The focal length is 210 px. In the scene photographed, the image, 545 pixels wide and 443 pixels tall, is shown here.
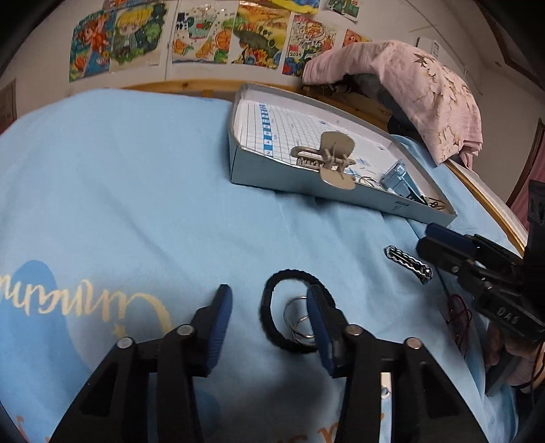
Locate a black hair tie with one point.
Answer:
[272, 300]

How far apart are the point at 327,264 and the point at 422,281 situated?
0.106 m

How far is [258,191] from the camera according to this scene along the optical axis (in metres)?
0.181

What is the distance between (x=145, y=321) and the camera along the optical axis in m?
0.089

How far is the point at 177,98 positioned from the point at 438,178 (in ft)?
1.646

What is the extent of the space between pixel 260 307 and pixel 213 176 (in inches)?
4.56

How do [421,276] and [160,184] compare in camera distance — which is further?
[421,276]

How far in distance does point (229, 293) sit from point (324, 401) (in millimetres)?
84

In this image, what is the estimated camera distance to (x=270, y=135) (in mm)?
234

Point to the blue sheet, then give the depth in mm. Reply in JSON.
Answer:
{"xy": [119, 190], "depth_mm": 118}

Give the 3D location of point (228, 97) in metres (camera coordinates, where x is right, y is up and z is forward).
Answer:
(-0.195, 0.662, 0.824)

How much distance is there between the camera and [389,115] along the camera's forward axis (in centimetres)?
55.8

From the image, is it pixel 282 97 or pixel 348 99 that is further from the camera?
pixel 348 99

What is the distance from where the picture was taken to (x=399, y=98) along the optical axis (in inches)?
16.00

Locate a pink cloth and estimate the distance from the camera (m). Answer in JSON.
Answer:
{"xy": [415, 91], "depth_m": 0.357}

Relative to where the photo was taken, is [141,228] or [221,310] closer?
[221,310]

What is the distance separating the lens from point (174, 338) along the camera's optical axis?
2.77 inches

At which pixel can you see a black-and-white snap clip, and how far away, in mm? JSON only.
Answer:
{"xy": [407, 264], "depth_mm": 166}

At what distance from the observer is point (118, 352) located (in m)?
0.057

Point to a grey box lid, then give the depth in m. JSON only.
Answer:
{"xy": [292, 185], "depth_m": 0.179}

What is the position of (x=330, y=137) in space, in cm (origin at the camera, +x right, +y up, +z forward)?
(5.0, 8.2, 15.3)

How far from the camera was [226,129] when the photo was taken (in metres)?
0.210

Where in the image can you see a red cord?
[457,313]
